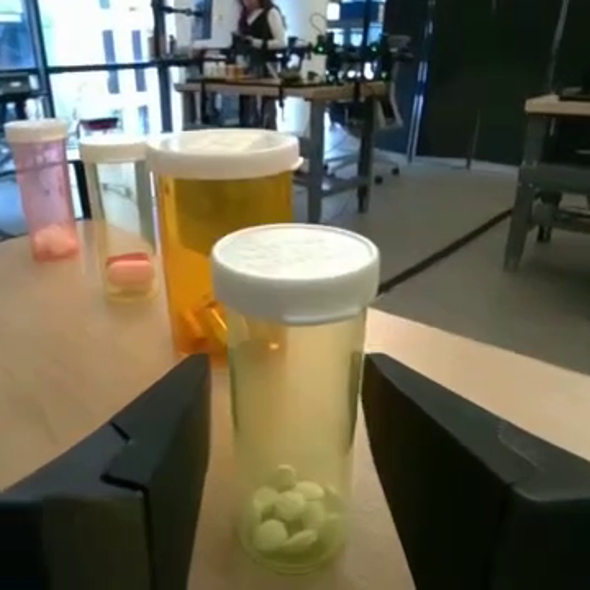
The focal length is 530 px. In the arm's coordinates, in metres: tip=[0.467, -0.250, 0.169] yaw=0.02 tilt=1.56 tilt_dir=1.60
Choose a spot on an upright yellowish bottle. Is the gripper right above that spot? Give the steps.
Upright yellowish bottle: at (292, 394)
Going straight down, the gripper lands at: (300, 379)
Offset right in the picture ≈ -0.002 m
Offset up in the picture ≈ -0.014 m
Picture right, in the arm's axes = (cos(yaw), sin(yaw)) = (cos(0.02), sin(0.02)) = (1.000, 0.020)
Picture up, in the arm's axes = (-sin(yaw), cos(yaw)) = (-0.020, 1.000)
Move = offset right × picture right + offset up × picture up = -0.002 × (1.000, 0.020) + (-0.014) × (-0.020, 1.000) = (-0.002, -0.014) m
New position = tip + move = (0.467, -0.250) + (-0.002, -0.014) = (0.465, -0.264) m
Distance to move = √((-0.002)² + (-0.014)²) = 0.014 m
Lined up (within 0.02 m)? 0.014 < 0.02, so yes
